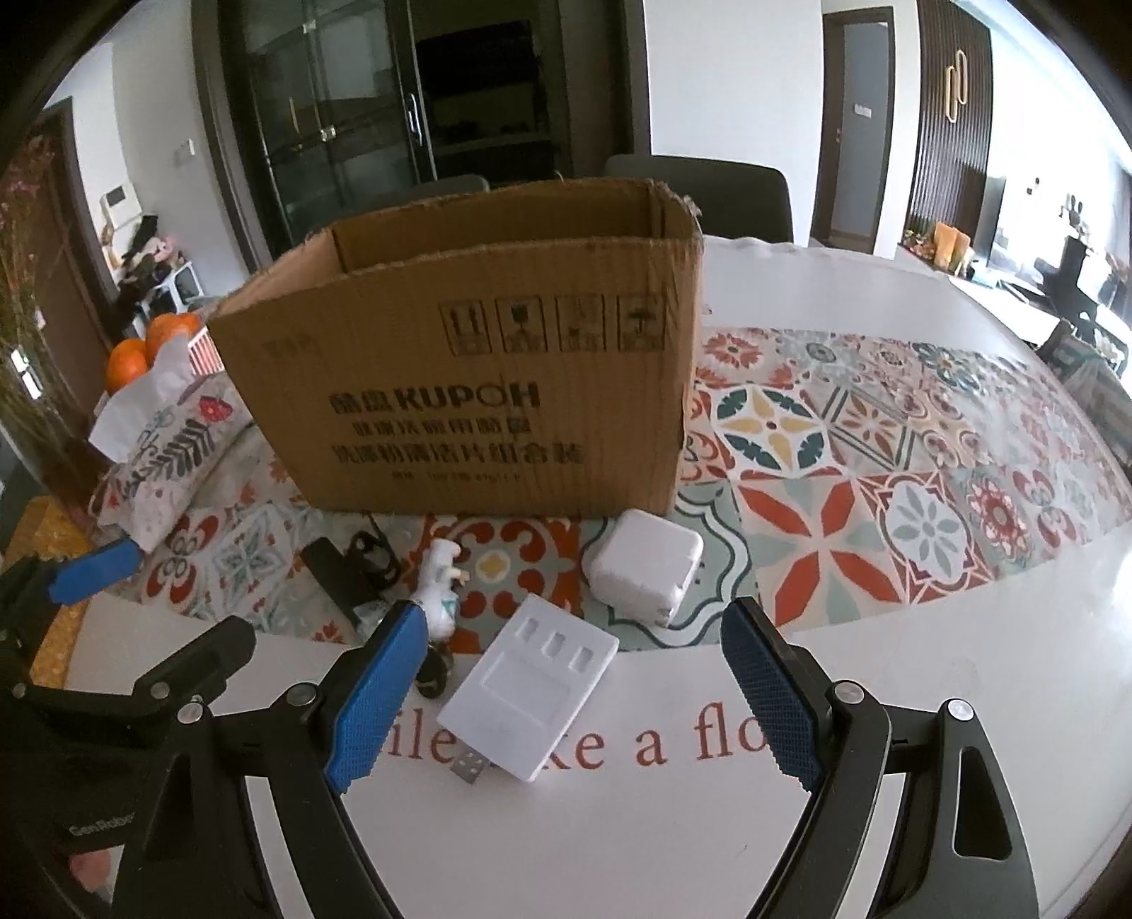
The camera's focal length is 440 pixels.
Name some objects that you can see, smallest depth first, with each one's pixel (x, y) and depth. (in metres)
1. cardboard box: [527, 349]; 0.159 m
2. white cube charger: [647, 564]; 0.188 m
3. white figurine: [434, 594]; 0.191 m
4. black cable: [373, 554]; 0.215 m
5. black chair: [466, 183]; 0.559 m
6. black chair: [734, 200]; 0.643 m

